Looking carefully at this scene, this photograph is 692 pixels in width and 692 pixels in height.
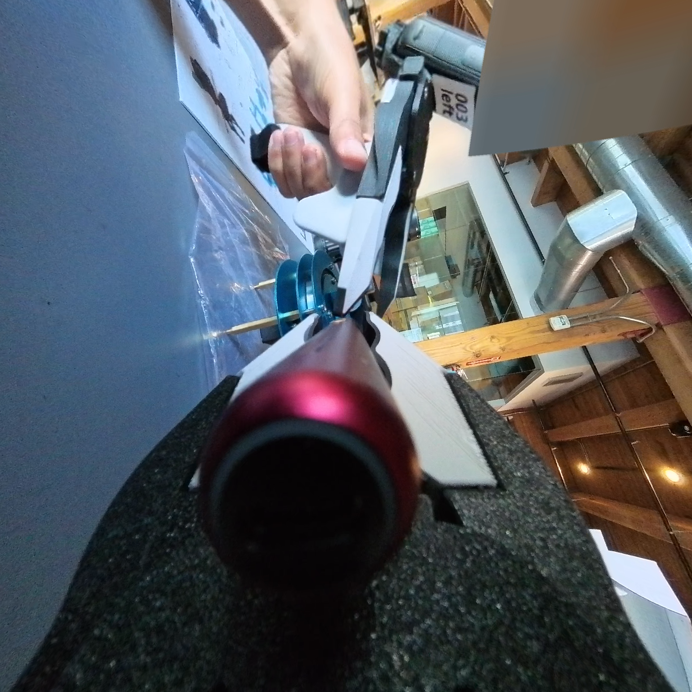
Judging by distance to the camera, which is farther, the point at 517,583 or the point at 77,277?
the point at 77,277

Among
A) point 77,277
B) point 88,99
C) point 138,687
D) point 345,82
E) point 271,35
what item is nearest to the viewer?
point 138,687

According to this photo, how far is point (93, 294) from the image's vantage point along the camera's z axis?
128 mm

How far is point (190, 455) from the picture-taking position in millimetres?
69

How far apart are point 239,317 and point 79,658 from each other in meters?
0.212

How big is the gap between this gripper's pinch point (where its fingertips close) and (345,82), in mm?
153

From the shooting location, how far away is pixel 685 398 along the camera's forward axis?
2.248 metres

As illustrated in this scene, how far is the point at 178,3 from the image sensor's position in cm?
24.5

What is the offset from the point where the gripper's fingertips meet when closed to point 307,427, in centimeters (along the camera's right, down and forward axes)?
(-0.5, 2.6, -11.2)

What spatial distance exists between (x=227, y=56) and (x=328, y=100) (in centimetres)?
23.1

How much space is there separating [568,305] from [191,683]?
4.541 m

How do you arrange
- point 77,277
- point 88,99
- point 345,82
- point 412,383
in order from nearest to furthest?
point 412,383 → point 77,277 → point 88,99 → point 345,82

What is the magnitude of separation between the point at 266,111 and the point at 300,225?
337 mm

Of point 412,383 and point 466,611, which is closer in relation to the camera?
point 466,611

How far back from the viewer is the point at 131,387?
13.5 centimetres

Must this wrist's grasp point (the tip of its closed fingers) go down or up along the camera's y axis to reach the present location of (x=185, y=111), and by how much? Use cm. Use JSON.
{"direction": "up", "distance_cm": 16.5}

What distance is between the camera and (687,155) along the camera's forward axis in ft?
8.145

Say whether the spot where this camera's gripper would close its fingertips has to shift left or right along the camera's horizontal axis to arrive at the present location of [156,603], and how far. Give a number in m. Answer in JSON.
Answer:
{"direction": "left", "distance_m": 0.027}

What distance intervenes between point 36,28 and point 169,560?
224 millimetres

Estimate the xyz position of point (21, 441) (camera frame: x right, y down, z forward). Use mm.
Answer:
(-106, 31, 95)

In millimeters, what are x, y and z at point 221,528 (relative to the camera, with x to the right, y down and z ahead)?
(-20, 29, 46)

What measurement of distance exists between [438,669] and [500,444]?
46 mm

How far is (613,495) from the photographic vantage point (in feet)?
15.475

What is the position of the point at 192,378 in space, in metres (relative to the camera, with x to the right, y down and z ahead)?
(-0.091, 0.019, 0.171)

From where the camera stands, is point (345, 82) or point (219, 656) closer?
point (219, 656)

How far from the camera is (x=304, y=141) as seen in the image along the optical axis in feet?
0.684

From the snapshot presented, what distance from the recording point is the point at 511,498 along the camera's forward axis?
0.060 metres
